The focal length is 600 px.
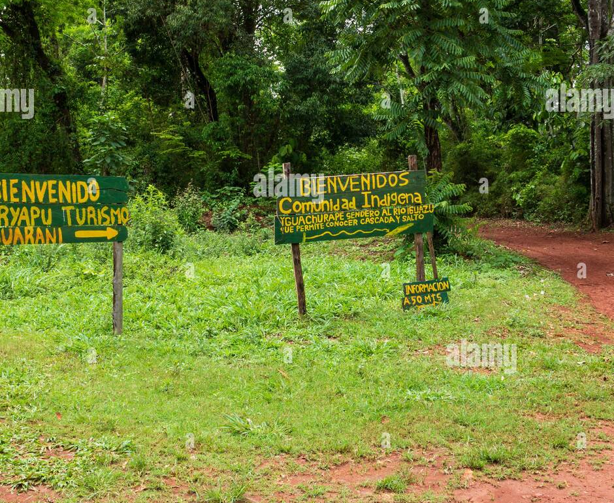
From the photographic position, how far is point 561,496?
438 cm

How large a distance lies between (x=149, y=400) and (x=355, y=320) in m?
3.68

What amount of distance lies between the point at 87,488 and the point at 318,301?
5.53 meters

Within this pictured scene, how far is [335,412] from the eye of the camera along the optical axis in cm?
568

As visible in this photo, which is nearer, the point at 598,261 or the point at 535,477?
the point at 535,477

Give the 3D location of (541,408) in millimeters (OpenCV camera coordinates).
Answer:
(2221, 1481, 5873)

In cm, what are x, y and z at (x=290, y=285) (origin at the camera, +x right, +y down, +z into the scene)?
(-29, 58, 1027)

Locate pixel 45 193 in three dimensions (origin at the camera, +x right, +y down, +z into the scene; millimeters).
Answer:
(-3126, -691, 7079)

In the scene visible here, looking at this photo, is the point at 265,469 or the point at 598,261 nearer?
the point at 265,469

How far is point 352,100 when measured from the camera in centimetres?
2193

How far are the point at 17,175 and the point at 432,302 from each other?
19.6ft

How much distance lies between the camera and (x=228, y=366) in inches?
272

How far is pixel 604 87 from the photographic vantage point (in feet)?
54.8

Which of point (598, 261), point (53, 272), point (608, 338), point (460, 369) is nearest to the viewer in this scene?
point (460, 369)

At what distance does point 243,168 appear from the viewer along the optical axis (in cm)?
2234

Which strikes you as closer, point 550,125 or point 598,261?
point 598,261

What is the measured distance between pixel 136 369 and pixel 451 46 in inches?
326

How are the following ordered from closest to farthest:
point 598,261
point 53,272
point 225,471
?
point 225,471 < point 53,272 < point 598,261

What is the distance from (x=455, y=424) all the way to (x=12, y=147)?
1864 cm

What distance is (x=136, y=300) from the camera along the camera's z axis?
31.1 feet

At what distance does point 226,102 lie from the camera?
21551mm

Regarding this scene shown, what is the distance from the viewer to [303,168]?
22.6 m

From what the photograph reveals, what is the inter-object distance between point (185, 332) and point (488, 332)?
4063 millimetres
